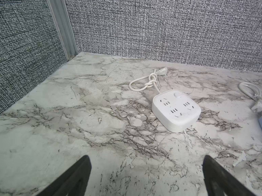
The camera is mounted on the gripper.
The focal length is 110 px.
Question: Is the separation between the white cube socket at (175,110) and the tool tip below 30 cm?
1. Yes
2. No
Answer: 1

